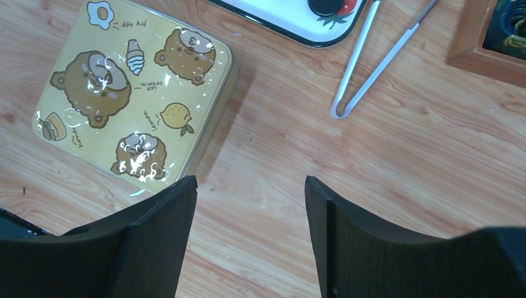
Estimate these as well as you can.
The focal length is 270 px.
Report the depth value at the square yellow bear-printed tin located at (141,83). Answer in millimetres.
Answer:
~291 mm
lateral delta fingertips to the square yellow bear-printed tin located at (141,83)
Answer in millimetres.
Answer:
left 125 mm
